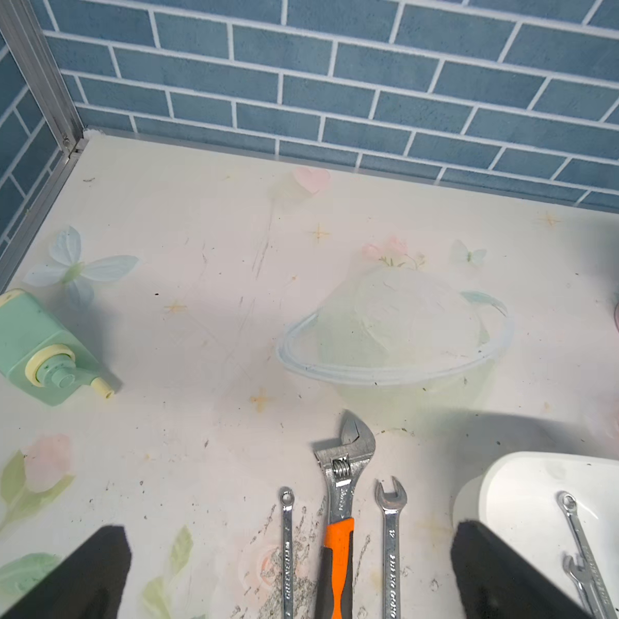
Which way, and how far, should the hand shift sideways to be centered on the shiny wrench at (284,491)? Roughly is fine. Answer in a sentence.
Measured left/right from the fingertips, the shiny wrench at (284,491) sits 4 mm to the left.
What's the distance between the gripper's fingertips and the small wrench at (391,501)? Roughly is fine. Answer in a sentence.
The gap from the gripper tips to the small wrench at (391,501) is around 244 mm.
Forward gap along the gripper's pointing direction between gripper tips and the shiny wrench at (284,491)? Roughly is fine. Answer in a sentence.
Along the gripper's pointing direction, the shiny wrench at (284,491) lies ahead of the fingertips by 150 mm.
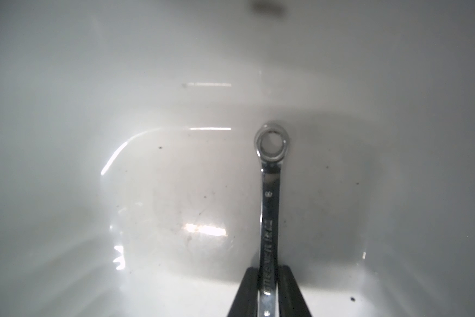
Which way, and how far, should the hand shift sideways to be centered on the silver open-end wrench? Roughly is fine. Answer in a sentence.
Measured left/right from the fingertips, the silver open-end wrench sits 3 mm to the right.
Forward gap along the gripper's pointing direction between gripper tips and the silver open-end wrench? Roughly is fine. Answer in a sentence.
Along the gripper's pointing direction, the silver open-end wrench lies ahead of the fingertips by 12 mm.
